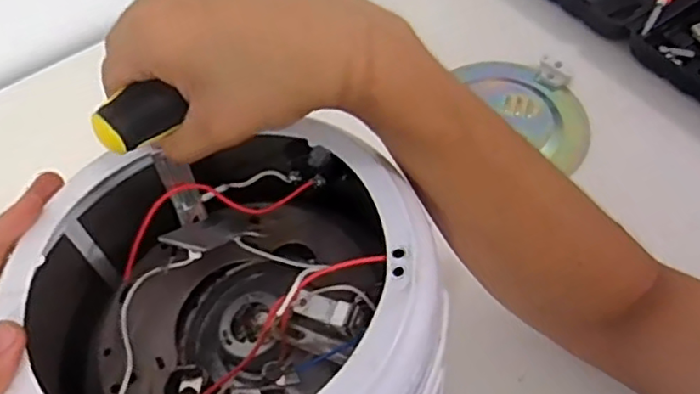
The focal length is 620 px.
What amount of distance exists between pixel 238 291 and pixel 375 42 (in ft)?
0.64

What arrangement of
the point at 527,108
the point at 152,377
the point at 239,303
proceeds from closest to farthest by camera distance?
the point at 152,377
the point at 239,303
the point at 527,108

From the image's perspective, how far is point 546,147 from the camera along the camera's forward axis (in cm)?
53.2

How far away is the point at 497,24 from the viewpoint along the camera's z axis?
634 millimetres

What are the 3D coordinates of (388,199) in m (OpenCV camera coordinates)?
(0.020, 0.001, 0.305)

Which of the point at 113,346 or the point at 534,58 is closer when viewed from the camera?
the point at 113,346

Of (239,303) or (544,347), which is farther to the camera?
(544,347)

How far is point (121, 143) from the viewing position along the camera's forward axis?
0.945ft

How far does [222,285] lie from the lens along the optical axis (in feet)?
1.31

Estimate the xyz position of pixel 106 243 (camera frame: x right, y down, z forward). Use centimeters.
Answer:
(-14.9, 2.7, 40.1)

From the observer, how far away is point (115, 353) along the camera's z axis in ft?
1.14

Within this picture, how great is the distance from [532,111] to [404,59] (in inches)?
11.51

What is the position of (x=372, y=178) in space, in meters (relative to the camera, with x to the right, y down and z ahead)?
(0.012, -0.009, 0.312)

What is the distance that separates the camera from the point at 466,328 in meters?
0.43

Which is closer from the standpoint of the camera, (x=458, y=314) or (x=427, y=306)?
(x=427, y=306)

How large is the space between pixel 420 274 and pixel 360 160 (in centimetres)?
6.9

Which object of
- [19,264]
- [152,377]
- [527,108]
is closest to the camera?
[19,264]

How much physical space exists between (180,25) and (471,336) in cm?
27.9

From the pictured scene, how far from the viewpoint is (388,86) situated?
0.28 meters

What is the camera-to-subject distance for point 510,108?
54.3cm

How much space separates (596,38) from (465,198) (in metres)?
0.35

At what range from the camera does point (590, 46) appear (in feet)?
1.89

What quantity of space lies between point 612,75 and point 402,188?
343 millimetres
